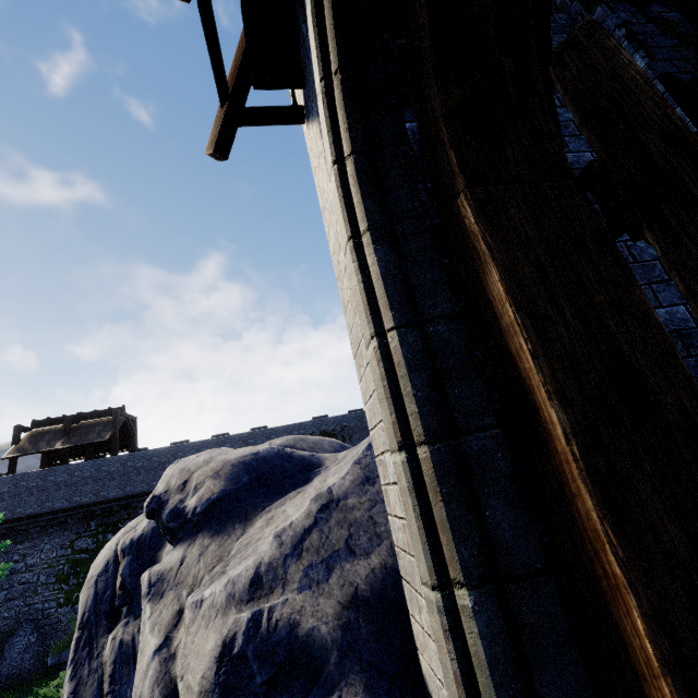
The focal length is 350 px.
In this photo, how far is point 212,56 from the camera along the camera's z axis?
281 centimetres

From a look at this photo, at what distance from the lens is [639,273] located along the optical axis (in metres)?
2.53

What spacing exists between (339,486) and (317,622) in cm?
128

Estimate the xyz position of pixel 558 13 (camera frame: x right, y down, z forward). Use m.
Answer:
(2.30, -3.68, 3.83)

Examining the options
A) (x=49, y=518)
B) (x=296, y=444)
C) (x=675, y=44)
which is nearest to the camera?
(x=675, y=44)

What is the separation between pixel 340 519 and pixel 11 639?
27.9 meters

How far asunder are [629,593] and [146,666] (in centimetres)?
324

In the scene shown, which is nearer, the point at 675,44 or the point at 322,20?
the point at 322,20

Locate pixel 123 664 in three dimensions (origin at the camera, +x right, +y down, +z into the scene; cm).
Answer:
(-241, 338, 374)

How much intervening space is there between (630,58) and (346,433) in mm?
24175

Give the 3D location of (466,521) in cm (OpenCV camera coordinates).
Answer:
(31, 45, 91)

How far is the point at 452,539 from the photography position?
0.90 meters

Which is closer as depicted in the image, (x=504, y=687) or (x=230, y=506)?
(x=504, y=687)

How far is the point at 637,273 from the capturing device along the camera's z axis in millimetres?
2523

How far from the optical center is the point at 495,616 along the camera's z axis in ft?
2.76

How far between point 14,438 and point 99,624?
1050 inches

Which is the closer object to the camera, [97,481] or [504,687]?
[504,687]

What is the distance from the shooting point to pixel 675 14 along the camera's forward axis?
348 centimetres

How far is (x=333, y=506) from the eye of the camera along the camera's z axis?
3.19m

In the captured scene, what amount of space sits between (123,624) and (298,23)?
255 inches

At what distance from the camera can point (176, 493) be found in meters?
3.84

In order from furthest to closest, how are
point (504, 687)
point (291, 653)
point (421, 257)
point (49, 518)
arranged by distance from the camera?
point (49, 518), point (291, 653), point (421, 257), point (504, 687)

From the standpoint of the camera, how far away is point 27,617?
1922 cm
